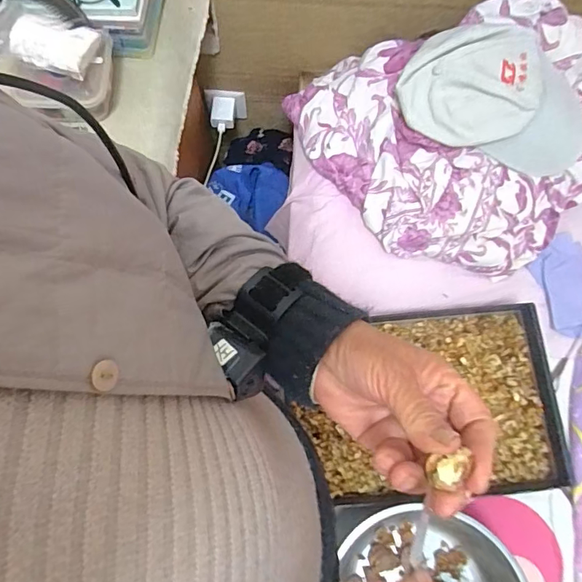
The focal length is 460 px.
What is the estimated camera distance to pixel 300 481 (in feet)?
1.20

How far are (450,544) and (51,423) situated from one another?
63.7 centimetres

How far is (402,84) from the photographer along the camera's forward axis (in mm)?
681

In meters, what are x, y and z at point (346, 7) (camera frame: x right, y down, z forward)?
(0.088, -0.450, 0.730)

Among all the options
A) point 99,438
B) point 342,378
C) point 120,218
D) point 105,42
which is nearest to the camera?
point 99,438

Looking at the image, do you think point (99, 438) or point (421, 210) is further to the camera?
point (421, 210)

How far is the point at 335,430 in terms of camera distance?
666 millimetres

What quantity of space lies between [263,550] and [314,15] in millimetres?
773

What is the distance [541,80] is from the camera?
2.170ft

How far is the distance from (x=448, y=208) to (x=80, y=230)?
60.9 cm

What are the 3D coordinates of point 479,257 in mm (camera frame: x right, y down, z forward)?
(284, -51, 705)

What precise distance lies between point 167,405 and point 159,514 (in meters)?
0.05

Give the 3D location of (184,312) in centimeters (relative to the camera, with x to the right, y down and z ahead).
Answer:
(-5.7, 1.1, 24.4)

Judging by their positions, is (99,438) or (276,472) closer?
(99,438)

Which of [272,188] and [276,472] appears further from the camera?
[272,188]

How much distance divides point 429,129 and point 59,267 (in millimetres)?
607

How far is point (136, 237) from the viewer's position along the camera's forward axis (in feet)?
0.72

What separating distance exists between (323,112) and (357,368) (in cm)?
59.7

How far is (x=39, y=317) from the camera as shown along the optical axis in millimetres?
168

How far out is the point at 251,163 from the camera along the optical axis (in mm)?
1045

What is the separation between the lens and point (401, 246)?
71.6cm

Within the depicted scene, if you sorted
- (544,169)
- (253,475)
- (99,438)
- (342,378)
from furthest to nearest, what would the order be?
(544,169) > (342,378) > (253,475) > (99,438)

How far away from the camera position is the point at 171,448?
0.21m
